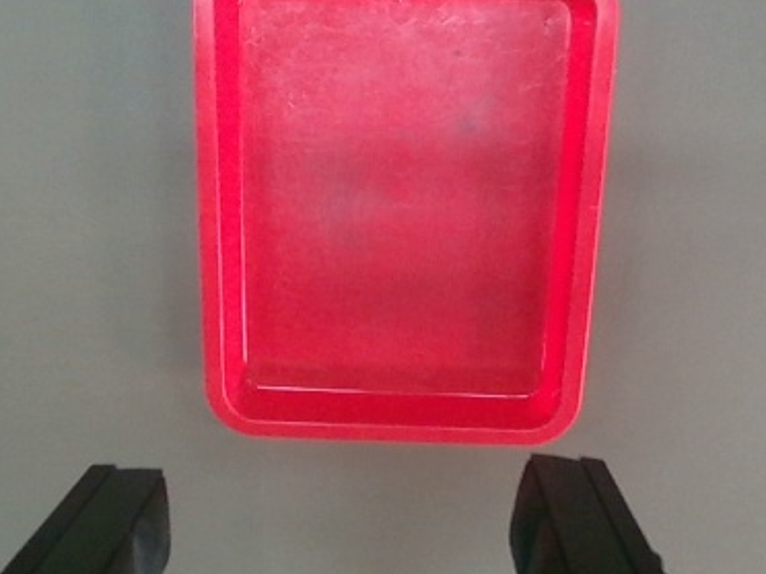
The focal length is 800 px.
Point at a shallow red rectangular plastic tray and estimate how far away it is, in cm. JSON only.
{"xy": [404, 103], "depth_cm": 53.7}
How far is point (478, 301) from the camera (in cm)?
57.0
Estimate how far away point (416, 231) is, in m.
0.558
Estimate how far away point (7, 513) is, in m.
0.620
